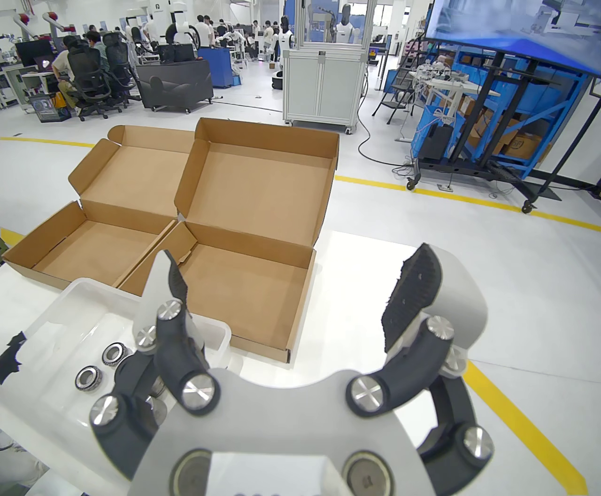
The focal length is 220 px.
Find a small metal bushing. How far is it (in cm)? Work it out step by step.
Location: (88, 377)
Endpoints: (78, 389), (98, 369)
Apparent size = √((98 - 78)² + (389 - 369)²) = 28 px
True size ≈ 3.9 cm
Depth = focal length · true size / apparent size = 220 · 3.9 / 28 = 30.6 cm
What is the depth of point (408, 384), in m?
0.062
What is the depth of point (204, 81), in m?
3.167
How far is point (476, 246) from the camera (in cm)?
140.9
